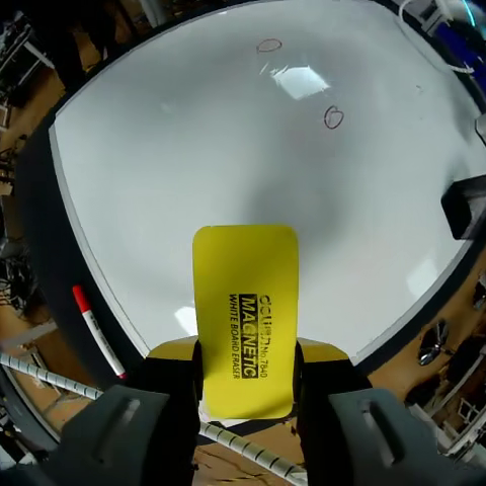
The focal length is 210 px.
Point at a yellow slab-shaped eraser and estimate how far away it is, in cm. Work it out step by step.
Location: (246, 265)
Edges: (197, 322), (296, 322)
Span in the image = 296 - 197 = 99 px
Actual span ≈ 4.3 cm
Depth = focal length · actual span / span in the image = 210 · 4.3 / 99 = 9.1 cm
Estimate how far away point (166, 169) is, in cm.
21.2
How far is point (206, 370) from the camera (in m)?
0.09
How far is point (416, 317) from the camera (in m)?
0.22
